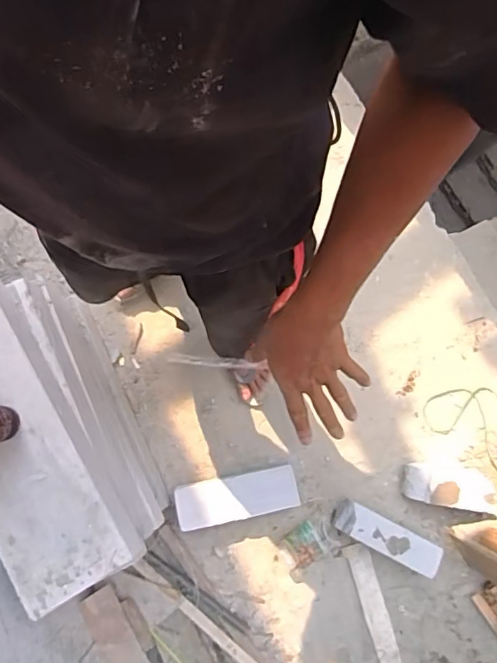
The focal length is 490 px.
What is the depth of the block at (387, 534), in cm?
120.1
